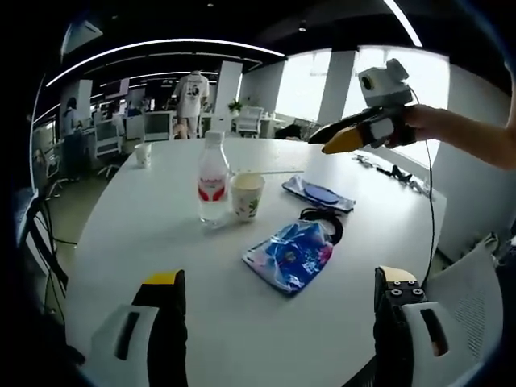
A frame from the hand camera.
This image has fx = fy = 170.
Q: How far does the camera sit from the paper cup at pixel (246, 191)?
(1) 6.6 inches
(2) 11.7 inches
(3) 3.8 inches
A: 2
Q: Set the gripper width for the paper cup at pixel (246, 191): how wide is it?
(1) 4.1 inches
(2) 1.0 inches
(3) 2.0 inches
(4) 8.2 inches
A: 3
Q: Find the real distance, not the image one, between the white shirt at pixel (192, 88) and the paper cup at pixel (246, 191).
(1) 30.5 inches
(2) 98.8 inches
(3) 16.9 inches
(4) 54.9 inches
A: 2
